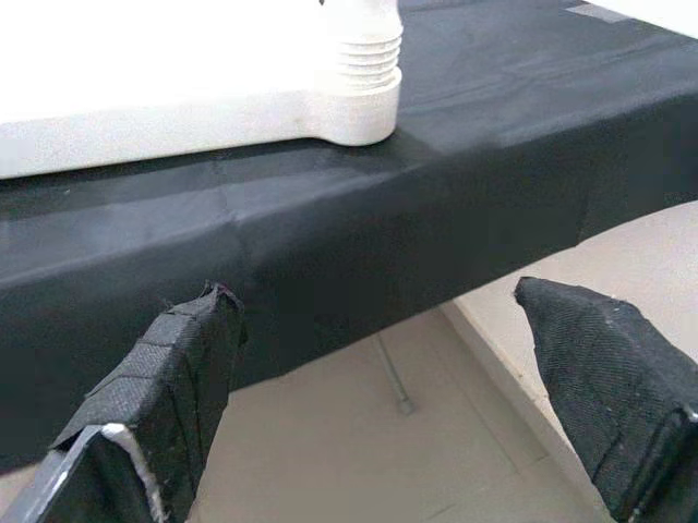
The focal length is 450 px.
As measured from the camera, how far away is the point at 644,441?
65 millimetres

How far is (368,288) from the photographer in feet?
0.814

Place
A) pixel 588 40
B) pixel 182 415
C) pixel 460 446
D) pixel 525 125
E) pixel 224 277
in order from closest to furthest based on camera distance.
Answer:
1. pixel 182 415
2. pixel 224 277
3. pixel 525 125
4. pixel 588 40
5. pixel 460 446

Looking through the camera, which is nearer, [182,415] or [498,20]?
[182,415]

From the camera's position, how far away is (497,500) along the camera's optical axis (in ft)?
2.513

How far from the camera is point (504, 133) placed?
272 millimetres

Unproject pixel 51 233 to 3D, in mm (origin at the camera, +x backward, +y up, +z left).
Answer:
(-206, 12, 141)

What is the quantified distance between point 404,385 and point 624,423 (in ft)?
2.776

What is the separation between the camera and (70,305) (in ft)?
0.633

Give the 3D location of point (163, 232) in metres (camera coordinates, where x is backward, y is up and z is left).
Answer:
(-0.207, 0.013, 0.089)

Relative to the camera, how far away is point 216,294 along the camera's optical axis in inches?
3.70

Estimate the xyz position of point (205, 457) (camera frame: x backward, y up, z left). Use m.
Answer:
(-0.081, -0.036, 0.027)

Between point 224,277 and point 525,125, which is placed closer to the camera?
point 224,277

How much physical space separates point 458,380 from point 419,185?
2.380 ft

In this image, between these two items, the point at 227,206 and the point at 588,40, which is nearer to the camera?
the point at 227,206

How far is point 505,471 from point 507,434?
2.59 inches

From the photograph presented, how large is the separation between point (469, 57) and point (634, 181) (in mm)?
162

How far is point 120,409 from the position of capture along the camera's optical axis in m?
0.062

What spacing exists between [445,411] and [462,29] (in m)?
0.671

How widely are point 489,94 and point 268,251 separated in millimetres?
204

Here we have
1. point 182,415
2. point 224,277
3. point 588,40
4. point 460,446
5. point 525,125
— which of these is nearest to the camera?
point 182,415

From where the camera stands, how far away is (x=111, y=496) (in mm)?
61

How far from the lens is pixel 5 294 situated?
0.183 metres
